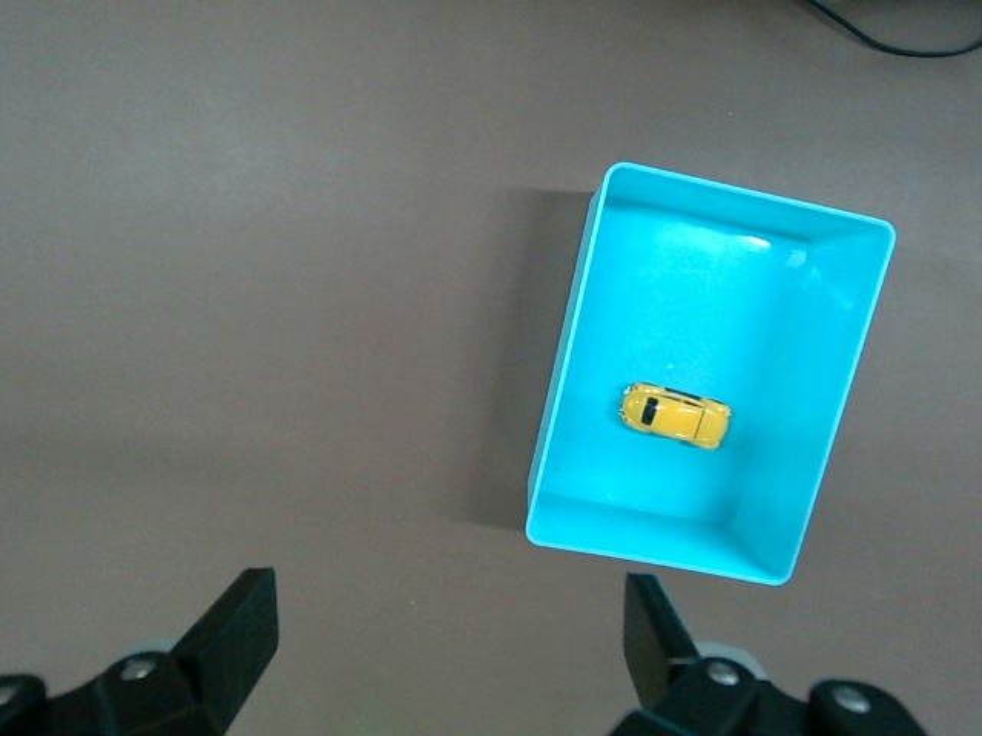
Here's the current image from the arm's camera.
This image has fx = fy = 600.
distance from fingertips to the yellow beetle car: 41.9 centimetres
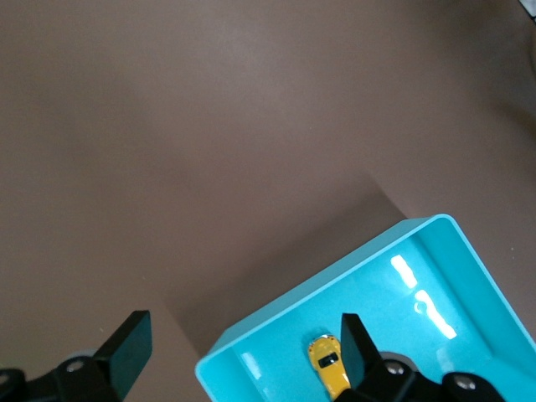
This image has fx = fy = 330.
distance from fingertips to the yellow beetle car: 28.4 centimetres
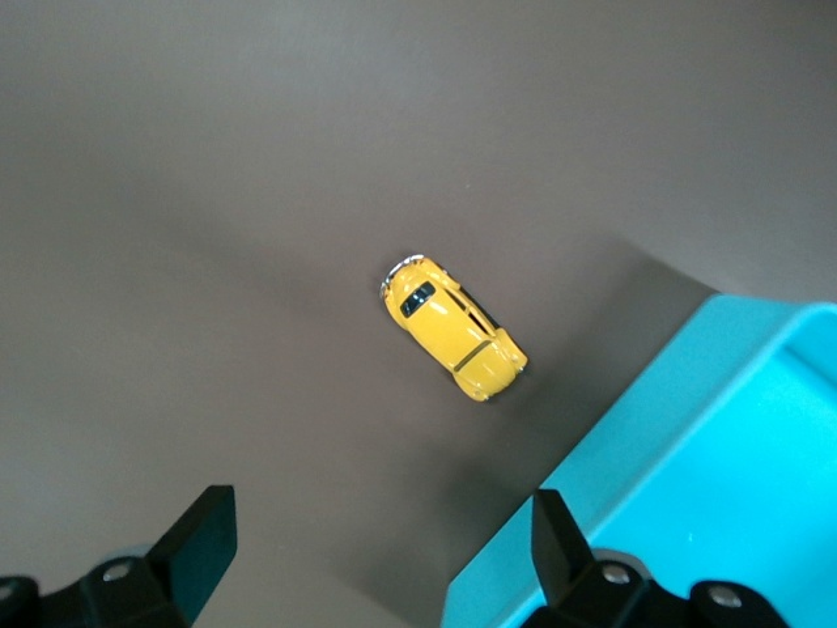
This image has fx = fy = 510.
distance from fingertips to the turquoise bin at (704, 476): 28.9 centimetres
